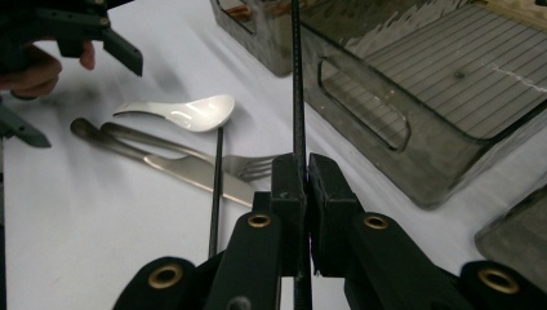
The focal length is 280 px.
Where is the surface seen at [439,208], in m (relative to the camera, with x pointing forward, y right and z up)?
(0.187, 0.111, -0.036)

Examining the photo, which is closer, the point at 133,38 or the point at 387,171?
the point at 387,171

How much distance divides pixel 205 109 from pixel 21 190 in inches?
6.82

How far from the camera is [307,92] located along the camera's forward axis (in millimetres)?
245

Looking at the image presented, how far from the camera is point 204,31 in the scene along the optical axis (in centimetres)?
35.5

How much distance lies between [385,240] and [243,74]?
0.860ft

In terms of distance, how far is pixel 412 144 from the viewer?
0.534 feet

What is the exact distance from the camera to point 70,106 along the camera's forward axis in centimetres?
29.8

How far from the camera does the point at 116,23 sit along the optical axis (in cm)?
39.4

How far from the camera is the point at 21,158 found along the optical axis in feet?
0.862

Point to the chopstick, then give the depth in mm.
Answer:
(297,91), 131 mm

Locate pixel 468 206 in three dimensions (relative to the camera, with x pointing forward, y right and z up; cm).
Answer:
(18.5, 13.0, -3.4)

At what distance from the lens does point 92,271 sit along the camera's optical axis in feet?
0.631

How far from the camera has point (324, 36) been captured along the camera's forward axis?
18.5cm

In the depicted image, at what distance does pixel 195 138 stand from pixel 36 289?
0.152 m

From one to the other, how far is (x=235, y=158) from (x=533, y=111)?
184mm

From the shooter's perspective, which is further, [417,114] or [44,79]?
[44,79]

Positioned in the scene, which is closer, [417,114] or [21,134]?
[417,114]
